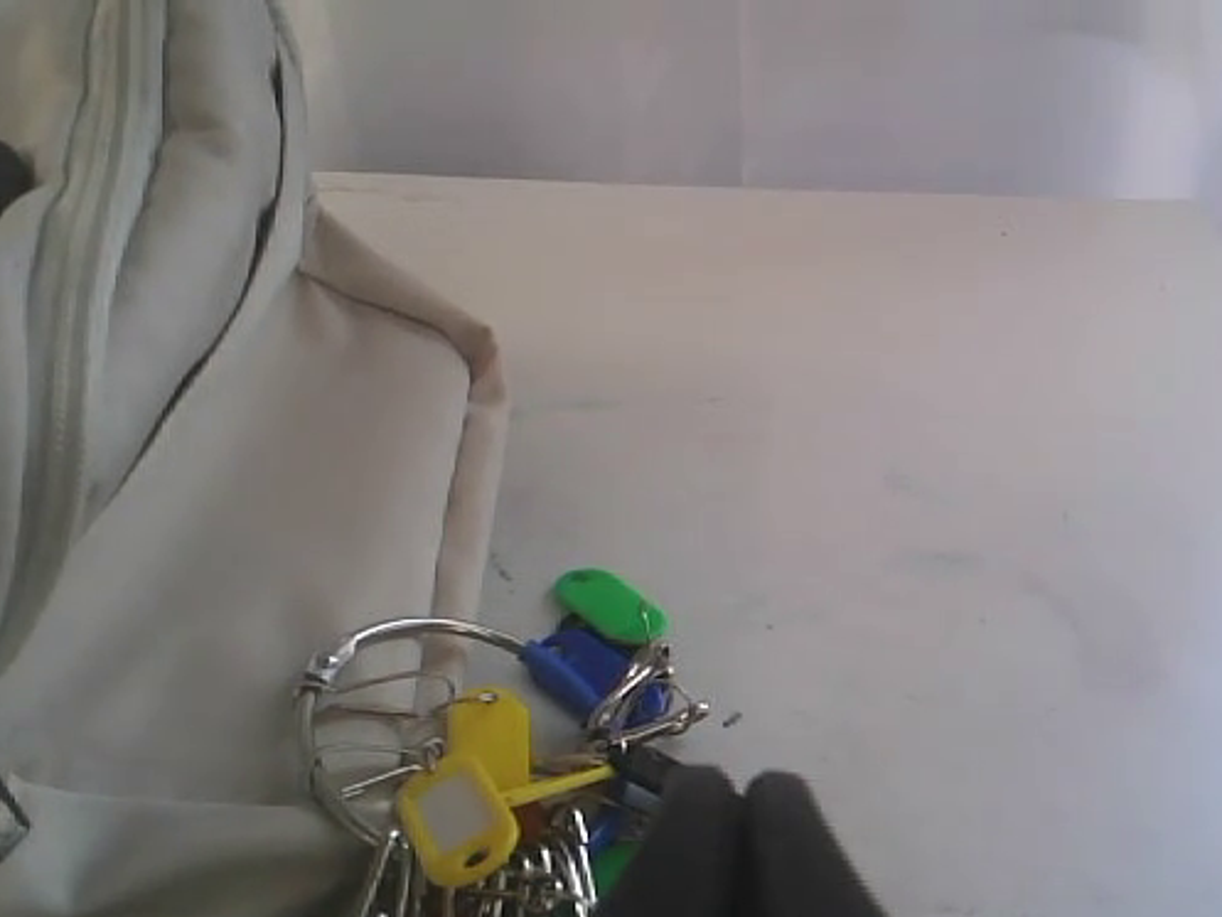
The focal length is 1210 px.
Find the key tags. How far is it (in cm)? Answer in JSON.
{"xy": [488, 812], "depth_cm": 27.7}
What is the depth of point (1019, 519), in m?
0.44
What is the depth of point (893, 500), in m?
0.45
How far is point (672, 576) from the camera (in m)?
0.41
